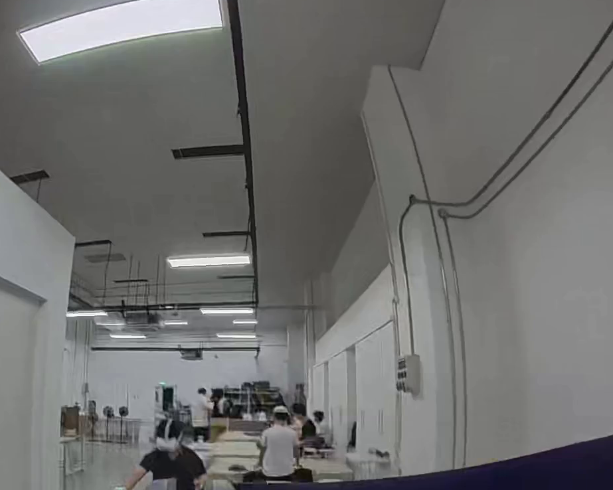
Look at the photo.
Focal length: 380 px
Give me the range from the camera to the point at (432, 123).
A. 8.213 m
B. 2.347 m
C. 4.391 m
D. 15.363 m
C. 4.391 m
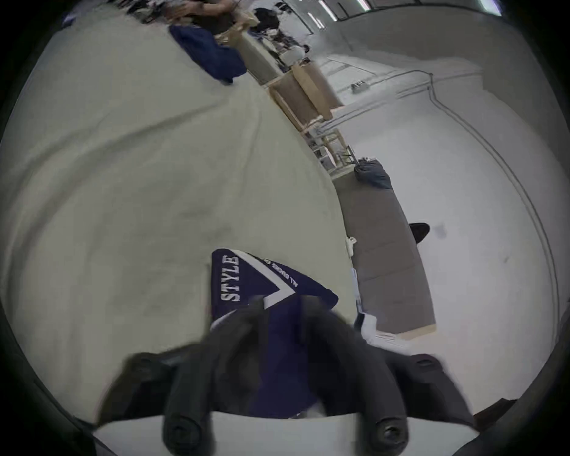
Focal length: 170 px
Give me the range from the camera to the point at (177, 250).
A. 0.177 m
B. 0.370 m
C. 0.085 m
A. 0.177 m
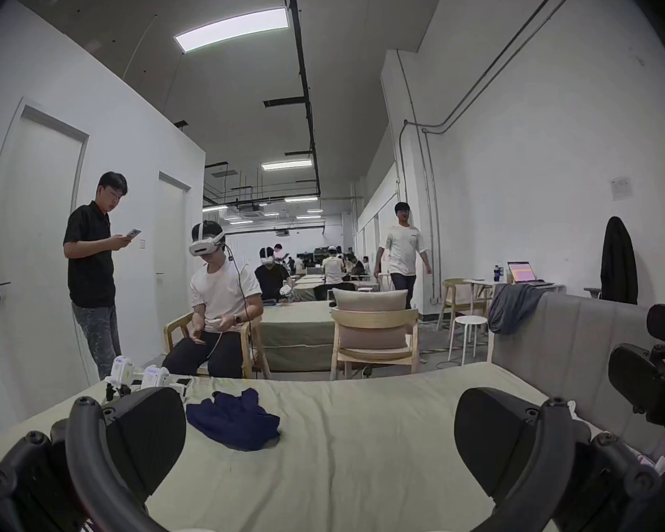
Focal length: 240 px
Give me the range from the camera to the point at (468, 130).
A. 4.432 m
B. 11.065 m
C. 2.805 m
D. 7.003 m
C. 2.805 m
